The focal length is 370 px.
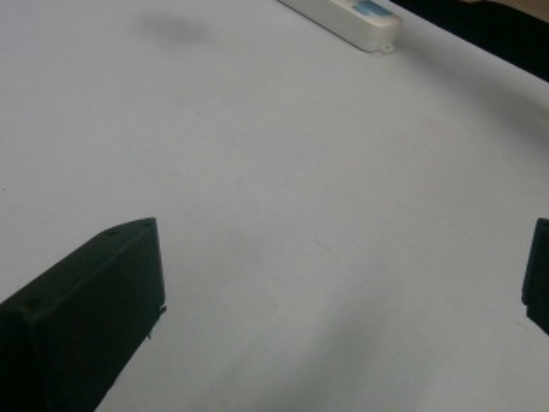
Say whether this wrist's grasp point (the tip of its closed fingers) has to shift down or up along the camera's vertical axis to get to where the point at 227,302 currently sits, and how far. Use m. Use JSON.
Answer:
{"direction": "down", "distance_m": 0.032}

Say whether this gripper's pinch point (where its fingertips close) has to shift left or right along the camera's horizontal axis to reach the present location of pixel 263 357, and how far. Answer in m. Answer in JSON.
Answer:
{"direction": "left", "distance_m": 0.024}

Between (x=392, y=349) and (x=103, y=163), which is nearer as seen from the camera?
(x=392, y=349)

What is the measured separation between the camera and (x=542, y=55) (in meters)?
0.484

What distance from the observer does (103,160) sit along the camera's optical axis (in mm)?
194

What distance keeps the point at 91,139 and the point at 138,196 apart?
0.152ft

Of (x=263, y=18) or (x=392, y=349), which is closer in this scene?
(x=392, y=349)

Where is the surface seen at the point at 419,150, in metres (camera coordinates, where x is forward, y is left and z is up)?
(0.274, -0.111, 0.043)

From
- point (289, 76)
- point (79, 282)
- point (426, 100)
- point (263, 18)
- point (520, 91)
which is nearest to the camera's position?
point (79, 282)

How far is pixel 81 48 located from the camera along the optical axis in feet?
0.842

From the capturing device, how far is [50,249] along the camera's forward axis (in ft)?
0.510

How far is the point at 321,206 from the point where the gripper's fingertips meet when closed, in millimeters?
96

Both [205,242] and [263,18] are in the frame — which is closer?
[205,242]

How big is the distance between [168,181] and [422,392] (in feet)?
0.499

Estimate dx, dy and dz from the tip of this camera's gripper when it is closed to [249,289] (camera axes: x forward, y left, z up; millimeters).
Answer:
(50, 31, -28)

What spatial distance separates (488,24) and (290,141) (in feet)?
1.513

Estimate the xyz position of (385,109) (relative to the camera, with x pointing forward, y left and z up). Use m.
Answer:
(0.305, -0.093, 0.081)

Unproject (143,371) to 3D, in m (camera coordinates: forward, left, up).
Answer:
(0.132, 0.045, -0.057)

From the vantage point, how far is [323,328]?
0.516 ft

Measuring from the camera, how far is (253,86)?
277 mm

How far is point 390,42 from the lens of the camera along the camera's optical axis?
1.295ft

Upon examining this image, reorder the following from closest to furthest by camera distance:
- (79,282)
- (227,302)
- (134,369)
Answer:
(79,282)
(134,369)
(227,302)

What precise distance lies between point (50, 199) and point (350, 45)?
31.8 cm

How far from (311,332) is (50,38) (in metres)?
0.250

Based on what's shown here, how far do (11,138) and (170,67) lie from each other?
0.114 m

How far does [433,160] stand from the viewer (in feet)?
0.884

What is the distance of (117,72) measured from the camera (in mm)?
247
